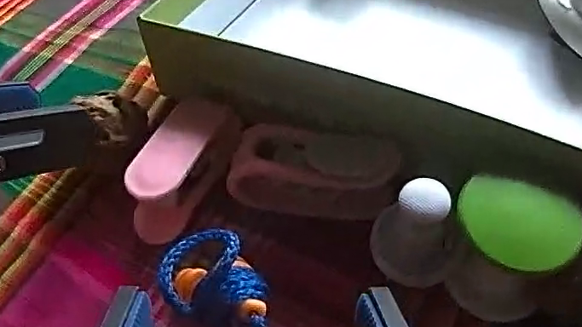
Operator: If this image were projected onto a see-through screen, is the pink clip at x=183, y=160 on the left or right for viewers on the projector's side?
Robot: Left.
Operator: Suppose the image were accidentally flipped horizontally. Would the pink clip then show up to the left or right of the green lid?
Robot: Right.
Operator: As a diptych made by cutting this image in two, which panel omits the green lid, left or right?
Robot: Left.
